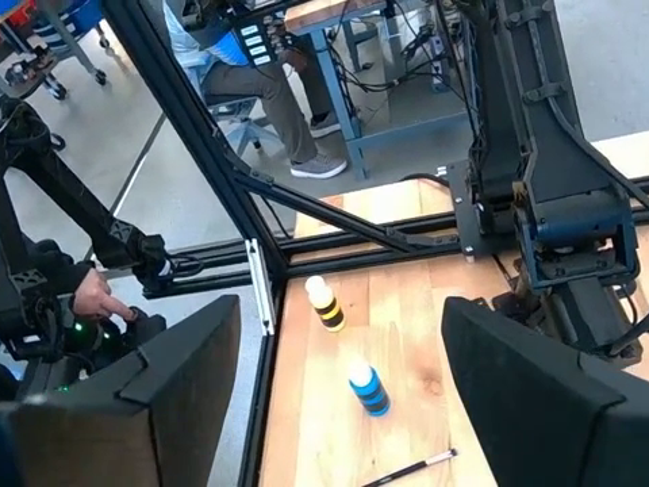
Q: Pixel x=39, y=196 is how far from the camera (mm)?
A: 3228
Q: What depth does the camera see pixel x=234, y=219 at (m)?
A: 0.656
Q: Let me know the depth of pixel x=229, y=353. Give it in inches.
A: 3.7
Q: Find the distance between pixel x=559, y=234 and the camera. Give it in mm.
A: 344
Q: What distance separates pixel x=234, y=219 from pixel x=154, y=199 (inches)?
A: 88.8
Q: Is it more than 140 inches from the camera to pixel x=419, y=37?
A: no
